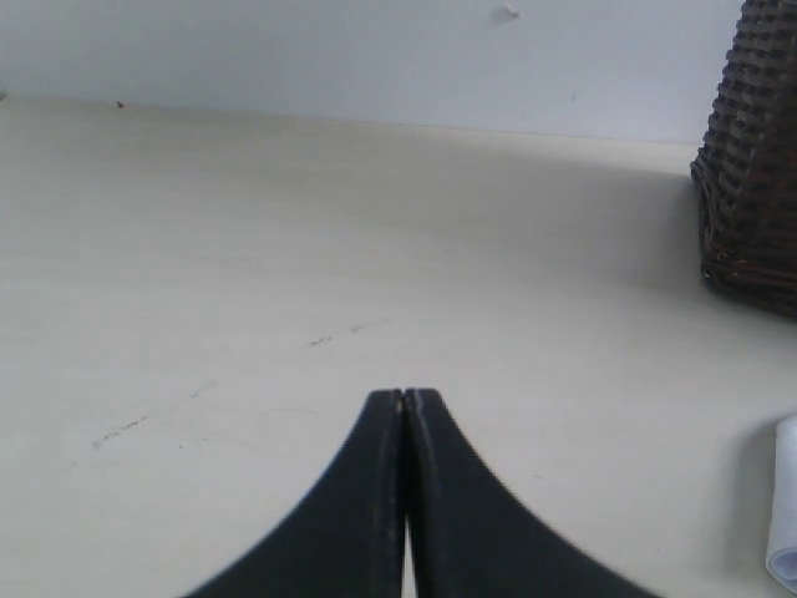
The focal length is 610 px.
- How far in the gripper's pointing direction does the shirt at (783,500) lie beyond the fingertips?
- 141 millimetres.
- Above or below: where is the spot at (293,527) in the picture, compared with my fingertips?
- Below.
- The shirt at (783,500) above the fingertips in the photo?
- No.
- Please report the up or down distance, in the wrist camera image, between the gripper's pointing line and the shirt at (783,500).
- 137 millimetres down.
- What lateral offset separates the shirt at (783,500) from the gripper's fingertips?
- 186 millimetres right.
